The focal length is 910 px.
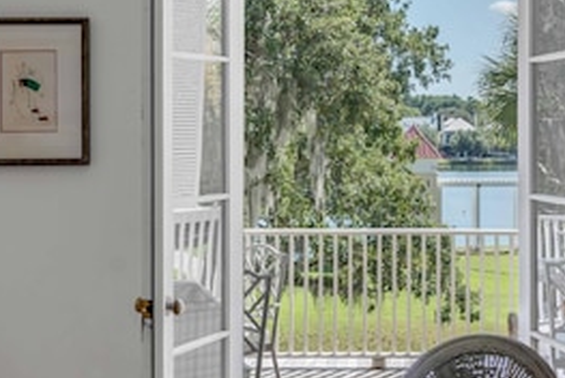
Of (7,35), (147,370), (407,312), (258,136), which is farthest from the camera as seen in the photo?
(258,136)

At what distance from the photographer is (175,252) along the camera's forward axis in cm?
287

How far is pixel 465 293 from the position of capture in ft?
19.3

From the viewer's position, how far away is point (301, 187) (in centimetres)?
723

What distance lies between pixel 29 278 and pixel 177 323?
0.74 m

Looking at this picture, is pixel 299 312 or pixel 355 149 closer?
pixel 299 312

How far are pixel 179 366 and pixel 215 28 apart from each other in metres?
1.11

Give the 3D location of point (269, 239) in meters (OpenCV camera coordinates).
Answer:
(-0.07, 0.31, 5.62)

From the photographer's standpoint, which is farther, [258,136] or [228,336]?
[258,136]

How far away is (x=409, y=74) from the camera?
7.35m

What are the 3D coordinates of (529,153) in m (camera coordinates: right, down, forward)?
(0.88, -0.13, 3.16)

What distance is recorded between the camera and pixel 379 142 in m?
7.23

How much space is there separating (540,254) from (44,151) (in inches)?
70.0

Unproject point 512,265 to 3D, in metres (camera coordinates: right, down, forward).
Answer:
(1.42, 0.47, 5.50)

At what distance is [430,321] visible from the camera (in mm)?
5664

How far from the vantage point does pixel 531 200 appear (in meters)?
3.12

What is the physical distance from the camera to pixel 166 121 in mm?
2739

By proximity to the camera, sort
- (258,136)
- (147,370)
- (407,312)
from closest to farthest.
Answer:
1. (147,370)
2. (407,312)
3. (258,136)

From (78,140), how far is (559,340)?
180 cm

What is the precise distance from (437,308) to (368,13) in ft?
9.13

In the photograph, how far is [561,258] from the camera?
2.92 meters

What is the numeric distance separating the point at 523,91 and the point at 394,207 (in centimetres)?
408

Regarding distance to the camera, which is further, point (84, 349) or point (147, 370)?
point (84, 349)
